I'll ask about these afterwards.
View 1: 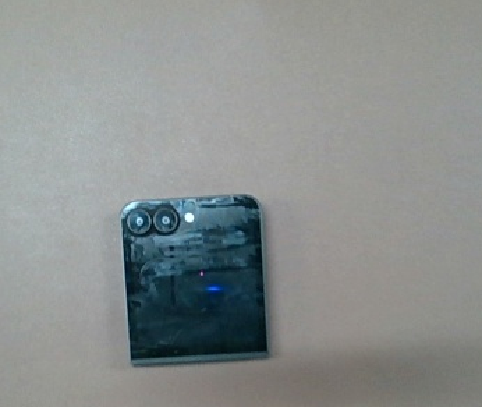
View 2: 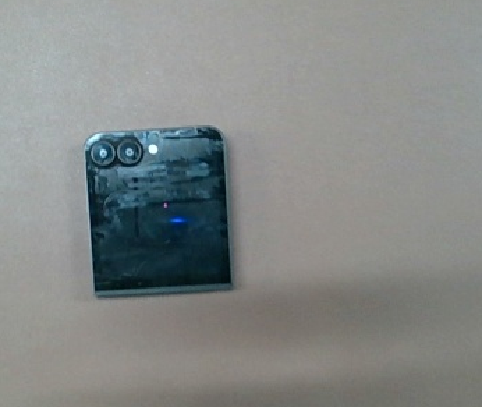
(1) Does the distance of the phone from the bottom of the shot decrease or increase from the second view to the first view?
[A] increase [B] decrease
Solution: [B] decrease
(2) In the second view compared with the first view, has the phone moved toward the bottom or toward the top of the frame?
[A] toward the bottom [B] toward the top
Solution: [B] toward the top
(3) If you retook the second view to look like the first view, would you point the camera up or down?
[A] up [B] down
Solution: [A] up
